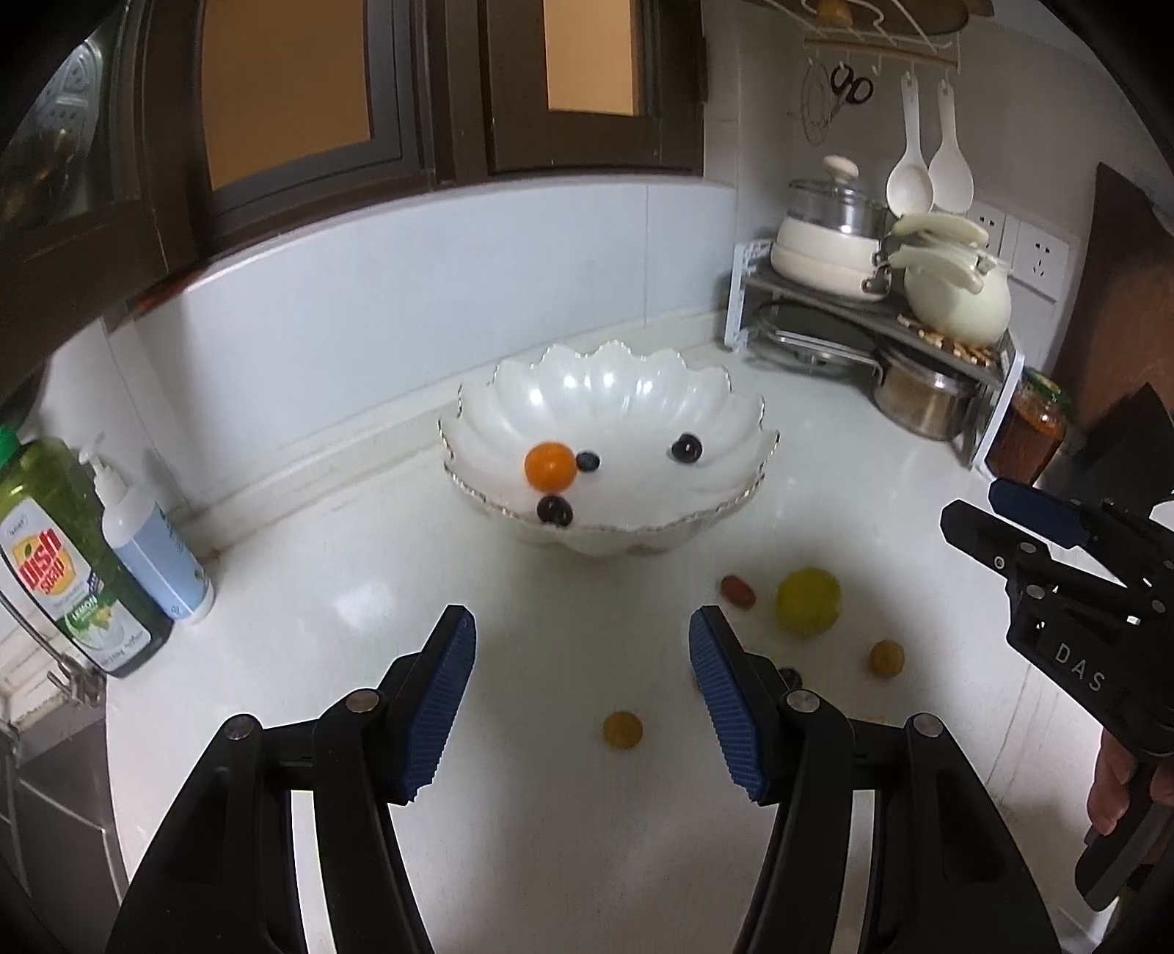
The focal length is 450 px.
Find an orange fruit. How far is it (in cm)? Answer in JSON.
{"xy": [552, 468], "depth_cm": 37.3}
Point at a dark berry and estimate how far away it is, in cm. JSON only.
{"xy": [556, 511], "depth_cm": 34.3}
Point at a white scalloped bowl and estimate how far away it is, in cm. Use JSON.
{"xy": [609, 402], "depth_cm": 47.5}
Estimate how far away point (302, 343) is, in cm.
33.1
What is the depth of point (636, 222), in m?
0.472
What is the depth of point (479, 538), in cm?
36.5
